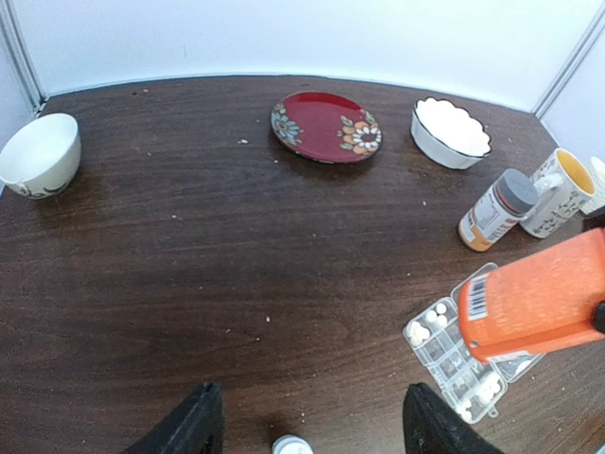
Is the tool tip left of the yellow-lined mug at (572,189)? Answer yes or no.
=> yes
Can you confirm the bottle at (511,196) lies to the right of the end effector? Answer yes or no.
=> yes
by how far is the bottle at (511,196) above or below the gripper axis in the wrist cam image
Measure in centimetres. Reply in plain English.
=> The bottle at (511,196) is 0.5 centimeters up.
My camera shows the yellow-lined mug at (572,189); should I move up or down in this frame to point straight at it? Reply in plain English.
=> Go up.
